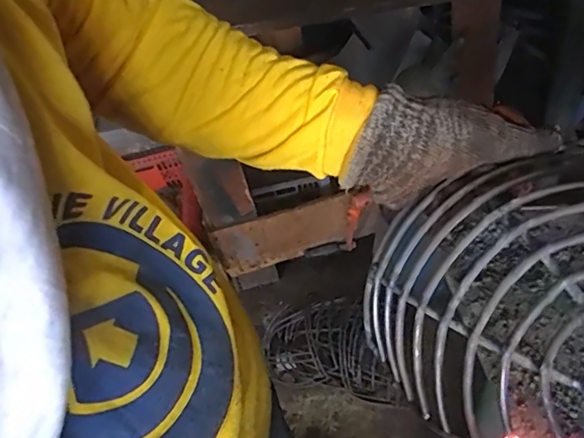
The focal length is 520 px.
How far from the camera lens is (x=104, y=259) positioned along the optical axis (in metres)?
0.269

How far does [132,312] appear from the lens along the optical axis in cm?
26.7

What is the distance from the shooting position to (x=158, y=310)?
27.6 centimetres

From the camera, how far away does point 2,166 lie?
17.1 cm

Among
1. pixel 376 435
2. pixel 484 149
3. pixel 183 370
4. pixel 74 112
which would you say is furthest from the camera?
pixel 376 435

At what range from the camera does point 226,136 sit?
1.256 ft

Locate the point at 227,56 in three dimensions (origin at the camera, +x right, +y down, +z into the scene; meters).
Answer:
(-0.043, -0.110, 0.365)

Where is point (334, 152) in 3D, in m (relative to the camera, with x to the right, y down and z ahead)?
(0.029, -0.046, 0.358)

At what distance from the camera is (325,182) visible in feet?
4.612

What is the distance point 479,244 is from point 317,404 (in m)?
0.972

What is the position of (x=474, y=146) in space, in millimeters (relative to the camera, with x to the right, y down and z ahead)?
(120, -48, 332)

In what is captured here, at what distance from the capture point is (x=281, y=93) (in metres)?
0.362

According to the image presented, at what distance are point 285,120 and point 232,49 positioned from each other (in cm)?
6.1

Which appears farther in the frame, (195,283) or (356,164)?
(356,164)

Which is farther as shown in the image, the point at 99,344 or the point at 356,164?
the point at 356,164

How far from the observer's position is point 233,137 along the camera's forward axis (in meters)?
0.381

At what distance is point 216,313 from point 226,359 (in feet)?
0.084

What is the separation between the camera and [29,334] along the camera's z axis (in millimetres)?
190

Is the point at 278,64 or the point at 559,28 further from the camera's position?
the point at 559,28

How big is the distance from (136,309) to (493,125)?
0.241m

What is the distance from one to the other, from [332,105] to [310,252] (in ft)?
3.665

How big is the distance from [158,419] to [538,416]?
0.224 meters

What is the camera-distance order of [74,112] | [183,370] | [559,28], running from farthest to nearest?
[559,28] > [183,370] > [74,112]
